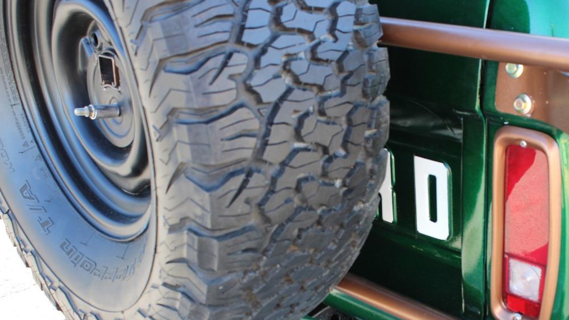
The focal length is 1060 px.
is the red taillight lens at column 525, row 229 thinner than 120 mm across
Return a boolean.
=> true
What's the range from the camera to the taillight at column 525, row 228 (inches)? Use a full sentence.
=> Seen from the camera, the taillight at column 525, row 228 lies at a depth of 49.8 in.
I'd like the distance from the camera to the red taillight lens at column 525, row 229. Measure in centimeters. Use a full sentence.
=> The range from the camera to the red taillight lens at column 525, row 229 is 126.6 cm.
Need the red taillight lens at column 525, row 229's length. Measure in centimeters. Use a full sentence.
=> The actual length of the red taillight lens at column 525, row 229 is close to 19.9 cm.
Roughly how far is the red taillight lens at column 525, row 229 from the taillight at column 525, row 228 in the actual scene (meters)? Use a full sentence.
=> Between the red taillight lens at column 525, row 229 and the taillight at column 525, row 228, the distance is 0.001 m.
